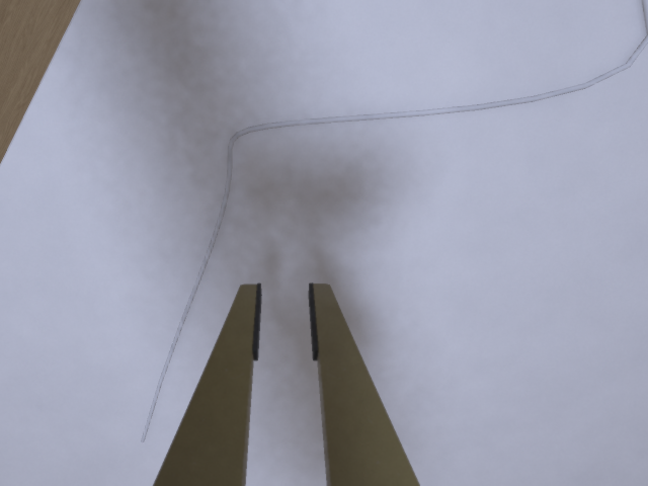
Operator: What depth does the camera see the spot at [537, 450] at? Roughly is fine.
Robot: 0.36 metres
Operator: Is the spot at [424, 378] more remote from the camera than the spot at [53, 69]? (Y/N)
Robot: Y
Operator: Checking: how far is the spot at [355, 6] from the spot at [581, 479]? Roughly is fine.
Robot: 0.48 metres
Operator: distance camera the spot at [263, 425]
Roughly is fine.
Robot: 0.32 metres
Operator: Is the spot at [581, 479] further back in the scene than the spot at [160, 455]? (Y/N)
Robot: Y
Operator: Please tell me the depth of the spot at [355, 6] as seen from the camera. Roughly is fine.
Robot: 0.20 metres
